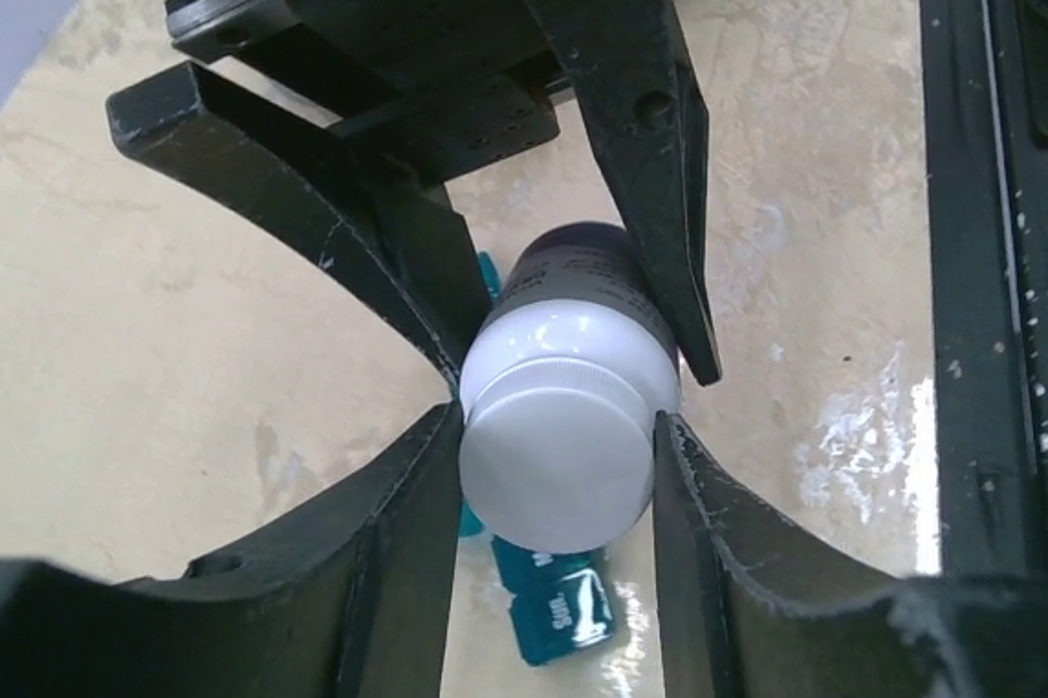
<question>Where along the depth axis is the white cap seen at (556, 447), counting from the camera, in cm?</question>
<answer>around 13.7 centimeters</answer>
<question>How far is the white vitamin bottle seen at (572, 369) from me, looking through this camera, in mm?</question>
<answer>around 139 millimeters</answer>
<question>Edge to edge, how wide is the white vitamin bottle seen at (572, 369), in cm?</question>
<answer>around 4.8 centimeters</answer>
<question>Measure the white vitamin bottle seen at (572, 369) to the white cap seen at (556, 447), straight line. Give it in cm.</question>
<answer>around 1.5 centimeters</answer>
